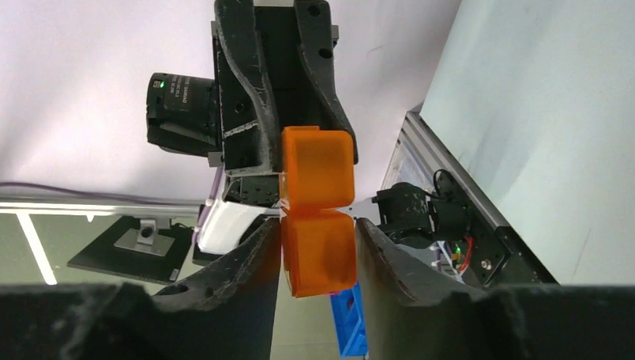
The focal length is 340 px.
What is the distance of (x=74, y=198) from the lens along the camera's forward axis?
2.606 ft

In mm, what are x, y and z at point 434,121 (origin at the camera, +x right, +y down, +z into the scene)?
(227, -113, 656)

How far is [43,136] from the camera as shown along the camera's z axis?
698 mm

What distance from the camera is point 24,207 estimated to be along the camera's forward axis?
76.8cm

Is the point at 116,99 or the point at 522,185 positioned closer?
the point at 522,185

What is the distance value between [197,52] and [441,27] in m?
0.47

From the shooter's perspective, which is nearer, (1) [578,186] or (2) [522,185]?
(1) [578,186]

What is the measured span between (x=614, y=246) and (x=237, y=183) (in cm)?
37.1

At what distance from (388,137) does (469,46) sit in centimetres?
28.3

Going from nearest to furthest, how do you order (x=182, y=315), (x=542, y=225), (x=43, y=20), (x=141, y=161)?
1. (x=182, y=315)
2. (x=542, y=225)
3. (x=43, y=20)
4. (x=141, y=161)

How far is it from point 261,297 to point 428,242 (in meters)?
0.45

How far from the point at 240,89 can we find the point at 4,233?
1.05 m

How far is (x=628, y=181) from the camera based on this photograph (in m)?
0.31

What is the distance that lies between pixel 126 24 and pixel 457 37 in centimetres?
58.1

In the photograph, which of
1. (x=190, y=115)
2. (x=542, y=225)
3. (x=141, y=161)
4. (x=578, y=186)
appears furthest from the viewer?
(x=141, y=161)

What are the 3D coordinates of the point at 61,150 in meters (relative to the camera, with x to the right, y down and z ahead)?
(-0.546, -0.062, 0.722)

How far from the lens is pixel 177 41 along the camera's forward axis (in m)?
0.62

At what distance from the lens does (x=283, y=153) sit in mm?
126

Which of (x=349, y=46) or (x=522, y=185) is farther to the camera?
(x=349, y=46)

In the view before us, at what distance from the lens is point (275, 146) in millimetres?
130

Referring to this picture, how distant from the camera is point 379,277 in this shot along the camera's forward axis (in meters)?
0.09

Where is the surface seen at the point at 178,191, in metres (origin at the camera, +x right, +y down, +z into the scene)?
(-0.339, 0.029, 0.828)

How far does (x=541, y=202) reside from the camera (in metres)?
0.41
